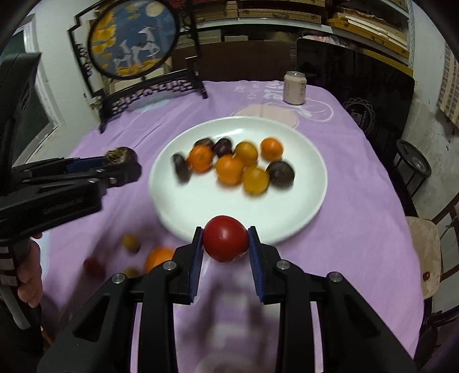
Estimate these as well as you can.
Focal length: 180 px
### If I drew a straight line from the white plate at (278, 214) to the purple cloth at (359, 236), how long would it be? In cm, please.
About 11.9 centimetres, straight-line.

### If I drew a straight line from the red fruit at (91, 264) to the large orange at (228, 167), how long would it be? In cm, please.
About 23.3 centimetres, straight-line.

### Tell me which of the purple cloth and the red tomato at (225, 237) sits nearer to the lens.
The red tomato is nearer the lens.

### Give me the depth of the large orange at (228, 167). In cm, please.
I'd say 23.2 centimetres.

### For a two-finger grasp, how wide is the large orange at (228, 167)? In cm, please.
roughly 3.8 centimetres

### Looking at the picture, what's the actual width of the red tomato at (225, 237)? In cm, please.
2.8 centimetres, roughly.

